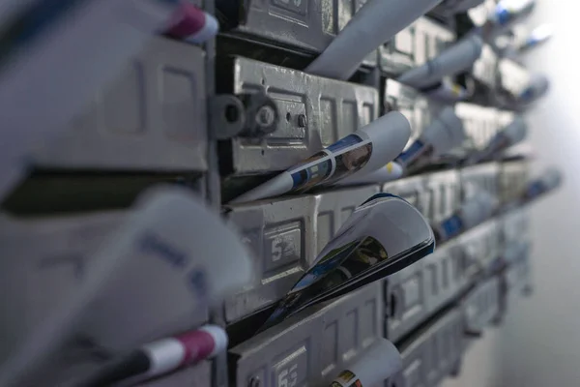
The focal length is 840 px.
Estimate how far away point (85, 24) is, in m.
0.57
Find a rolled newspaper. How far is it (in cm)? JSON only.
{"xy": [341, 160], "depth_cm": 89.4}
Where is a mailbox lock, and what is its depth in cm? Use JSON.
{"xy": [244, 115], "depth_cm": 76.9}
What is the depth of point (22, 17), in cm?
55.4
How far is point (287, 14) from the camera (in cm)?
87.2
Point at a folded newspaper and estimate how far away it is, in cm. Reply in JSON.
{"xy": [362, 253], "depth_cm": 89.3}
